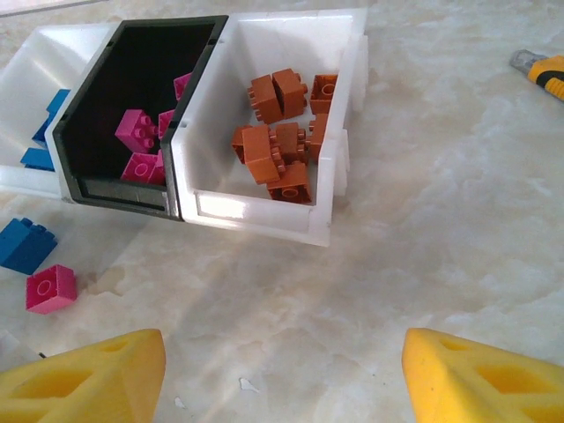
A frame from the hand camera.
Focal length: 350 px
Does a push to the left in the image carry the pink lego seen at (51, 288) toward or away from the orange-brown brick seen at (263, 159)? away from
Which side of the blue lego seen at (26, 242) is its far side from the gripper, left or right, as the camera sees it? left
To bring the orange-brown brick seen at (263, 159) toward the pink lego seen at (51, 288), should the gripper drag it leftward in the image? yes
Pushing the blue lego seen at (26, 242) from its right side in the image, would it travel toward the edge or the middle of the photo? the edge
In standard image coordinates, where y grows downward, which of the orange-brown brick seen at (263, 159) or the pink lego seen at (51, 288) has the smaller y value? the orange-brown brick
